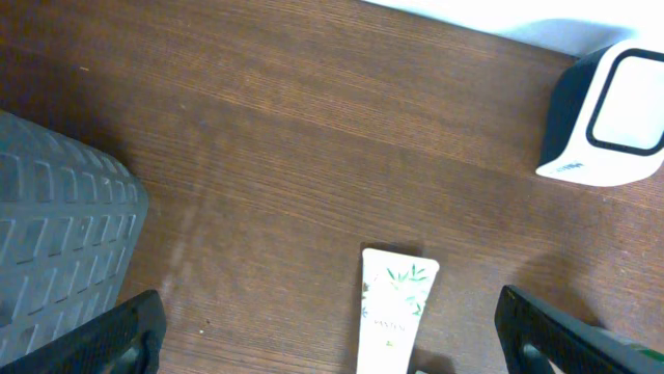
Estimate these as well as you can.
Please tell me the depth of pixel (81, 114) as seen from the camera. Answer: Roughly 35.9 cm
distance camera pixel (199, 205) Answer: Roughly 35.7 cm
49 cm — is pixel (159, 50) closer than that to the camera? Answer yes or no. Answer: Yes
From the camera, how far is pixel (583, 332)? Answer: Roughly 6.9 cm
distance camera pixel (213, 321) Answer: Roughly 34.9 cm
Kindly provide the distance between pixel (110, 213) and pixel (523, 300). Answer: Roughly 29.0 cm
